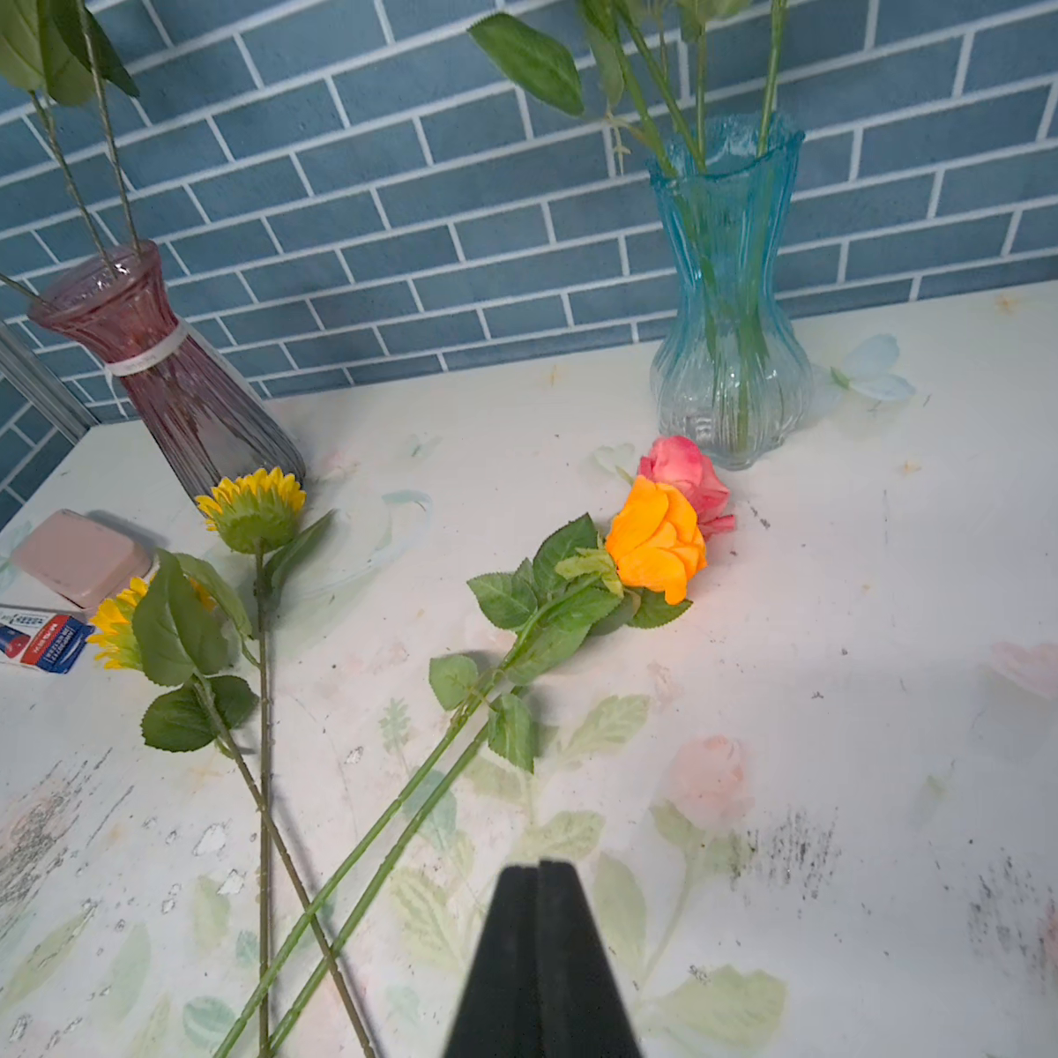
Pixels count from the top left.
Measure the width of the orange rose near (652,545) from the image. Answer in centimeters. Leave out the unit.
5.9
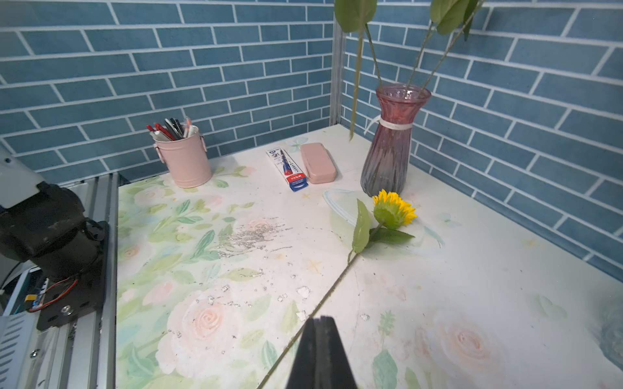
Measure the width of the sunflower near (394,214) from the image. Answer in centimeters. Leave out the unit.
6.2
